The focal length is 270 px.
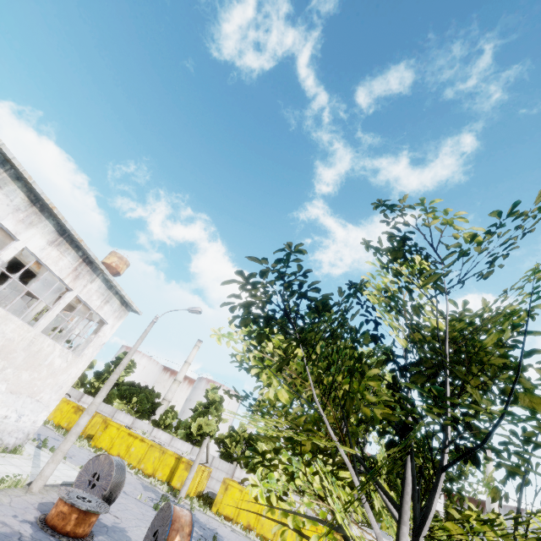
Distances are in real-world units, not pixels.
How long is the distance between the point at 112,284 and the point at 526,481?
2042 centimetres

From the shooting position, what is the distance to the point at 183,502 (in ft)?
72.8

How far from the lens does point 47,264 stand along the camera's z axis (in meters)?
14.0

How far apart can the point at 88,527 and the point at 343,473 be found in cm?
1110

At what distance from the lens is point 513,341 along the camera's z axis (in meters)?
3.29

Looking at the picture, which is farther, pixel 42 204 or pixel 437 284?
pixel 42 204

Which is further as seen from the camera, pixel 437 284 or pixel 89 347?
pixel 89 347

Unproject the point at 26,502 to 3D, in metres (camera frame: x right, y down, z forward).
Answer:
(-9.30, 8.85, 10.31)

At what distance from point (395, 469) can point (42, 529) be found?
484 inches

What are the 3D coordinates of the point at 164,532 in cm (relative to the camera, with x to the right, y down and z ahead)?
(-338, 833, 861)

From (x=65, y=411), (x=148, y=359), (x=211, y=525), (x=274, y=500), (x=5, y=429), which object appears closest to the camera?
(x=274, y=500)

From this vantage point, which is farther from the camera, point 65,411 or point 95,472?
point 65,411

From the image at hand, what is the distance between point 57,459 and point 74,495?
2950 mm

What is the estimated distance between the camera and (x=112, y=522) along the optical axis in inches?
477

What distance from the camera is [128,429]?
1099 inches

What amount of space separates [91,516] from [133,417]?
97.2 ft

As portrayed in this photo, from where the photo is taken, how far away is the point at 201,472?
26.2 meters

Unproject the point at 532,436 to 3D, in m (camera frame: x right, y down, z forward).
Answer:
(2.16, 1.37, 2.23)

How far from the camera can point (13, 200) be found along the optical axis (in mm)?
11977

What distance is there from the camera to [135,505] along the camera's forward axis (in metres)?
16.0

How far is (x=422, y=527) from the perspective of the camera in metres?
3.12

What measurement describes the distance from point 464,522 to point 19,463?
1982 centimetres

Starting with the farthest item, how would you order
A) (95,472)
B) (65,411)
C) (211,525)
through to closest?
(65,411) → (211,525) → (95,472)
